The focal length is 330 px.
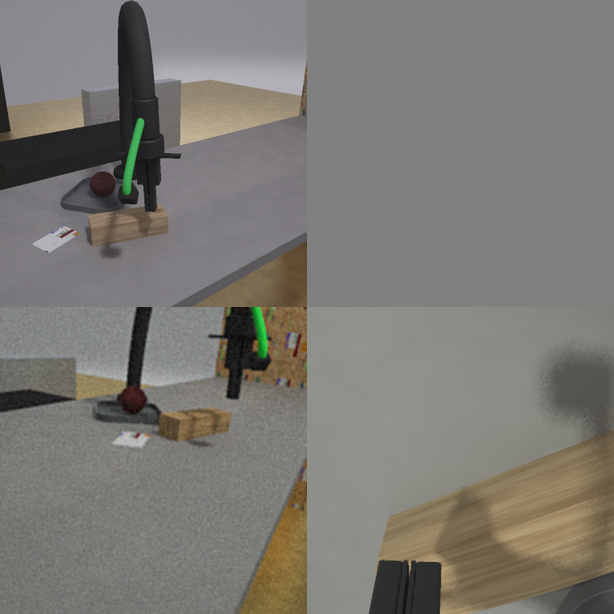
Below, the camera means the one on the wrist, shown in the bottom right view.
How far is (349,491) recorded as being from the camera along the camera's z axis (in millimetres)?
189

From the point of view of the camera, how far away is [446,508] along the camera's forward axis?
0.584 ft

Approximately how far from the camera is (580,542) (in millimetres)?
148

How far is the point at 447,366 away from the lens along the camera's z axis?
15.0cm

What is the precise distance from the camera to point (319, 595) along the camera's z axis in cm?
24.9

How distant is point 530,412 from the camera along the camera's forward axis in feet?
0.530
